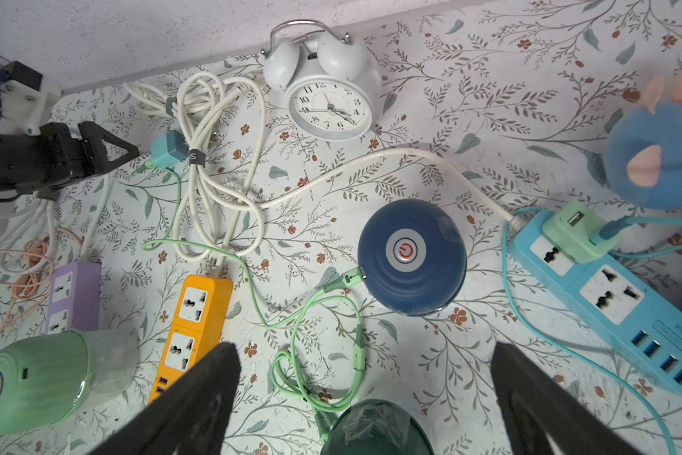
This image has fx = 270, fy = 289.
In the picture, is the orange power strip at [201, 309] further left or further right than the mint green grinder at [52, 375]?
right

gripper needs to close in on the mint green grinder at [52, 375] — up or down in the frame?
down

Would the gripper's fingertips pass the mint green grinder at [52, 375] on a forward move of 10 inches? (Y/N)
Y

